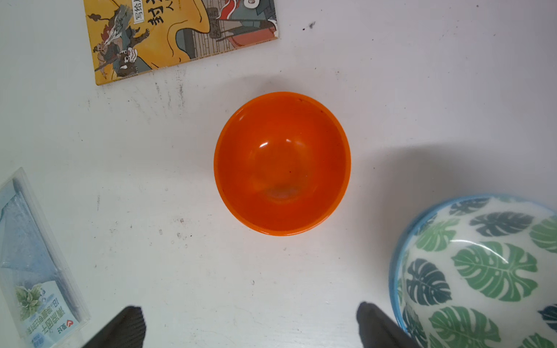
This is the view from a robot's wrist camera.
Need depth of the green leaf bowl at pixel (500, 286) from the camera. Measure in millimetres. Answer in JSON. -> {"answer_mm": 210}
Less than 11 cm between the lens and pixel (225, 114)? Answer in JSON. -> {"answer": false}
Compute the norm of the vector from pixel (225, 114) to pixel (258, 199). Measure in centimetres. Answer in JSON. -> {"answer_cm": 10.0}
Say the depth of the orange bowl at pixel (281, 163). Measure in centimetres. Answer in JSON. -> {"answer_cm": 24.9}
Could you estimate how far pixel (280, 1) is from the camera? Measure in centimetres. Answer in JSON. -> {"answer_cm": 28.1}
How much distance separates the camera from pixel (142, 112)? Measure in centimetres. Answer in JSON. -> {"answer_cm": 27.7}
